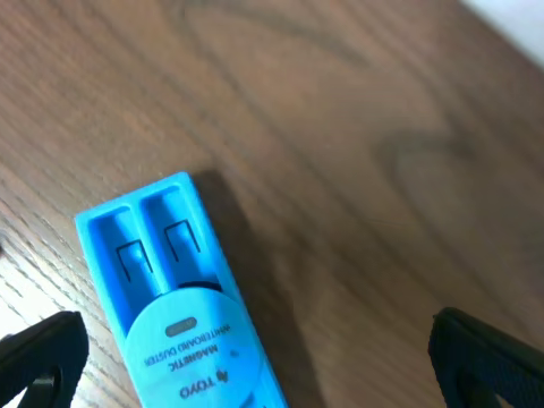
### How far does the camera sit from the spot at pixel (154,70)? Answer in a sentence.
The camera's distance to the spot at pixel (154,70) comes out to 7.0 inches.

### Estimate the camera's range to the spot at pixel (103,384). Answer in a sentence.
The camera sees the spot at pixel (103,384) at a depth of 6.4 inches.

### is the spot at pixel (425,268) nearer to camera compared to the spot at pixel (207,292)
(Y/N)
N

